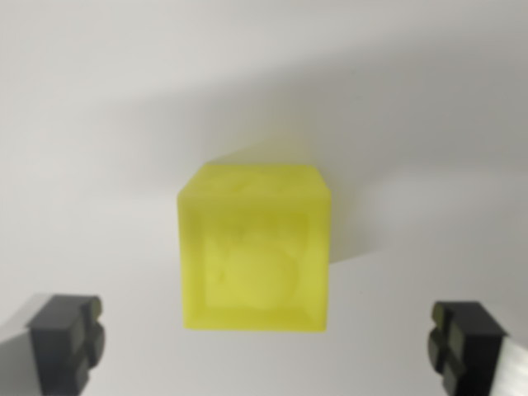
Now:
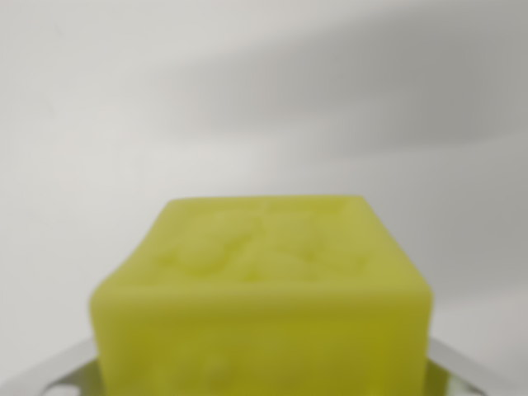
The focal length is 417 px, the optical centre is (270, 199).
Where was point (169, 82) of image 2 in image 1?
[115, 102]
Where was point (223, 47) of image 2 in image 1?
[192, 53]
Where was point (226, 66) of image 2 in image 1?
[196, 80]
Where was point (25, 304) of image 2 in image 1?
out of view
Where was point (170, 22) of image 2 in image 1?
[115, 16]
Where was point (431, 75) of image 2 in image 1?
[487, 99]
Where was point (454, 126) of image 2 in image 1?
[516, 171]
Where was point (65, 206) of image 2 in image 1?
out of view
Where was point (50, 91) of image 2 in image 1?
out of view
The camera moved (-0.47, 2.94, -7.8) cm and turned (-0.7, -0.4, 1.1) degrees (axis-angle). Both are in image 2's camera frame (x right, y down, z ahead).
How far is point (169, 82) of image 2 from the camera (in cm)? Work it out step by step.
Match in image 1: (115, 102)
Lens distortion: small
With the camera's turn undone = (115, 102) rotated by (0.7, 0.4, -1.1) degrees = (116, 100)
Disparity in x = 116 - 169 = -53 px
Pixels from centre = 116 - 270 = -154 px
Depth = (focal length · move right - pixels from centre · move ahead) / disparity = (417 · (-0.47) - (-154) · (-7.8)) / (-53) = (-195.99 - 1201.2) / (-53) = -1397.19 / (-53) = 26.4 cm
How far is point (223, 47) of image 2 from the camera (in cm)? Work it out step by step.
Match in image 1: (192, 53)
Lens distortion: small
With the camera's turn undone = (192, 53) rotated by (0.7, 0.4, -1.1) degrees = (192, 49)
Disparity in x = 192 - 223 = -31 px
Pixels from centre = 192 - 270 = -78 px
Depth = (focal length · move right - pixels from centre · move ahead) / disparity = (417 · (-0.47) - (-78) · (-7.8)) / (-31) = (-195.99 - 608.4) / (-31) = -804.39 / (-31) = 25.9 cm
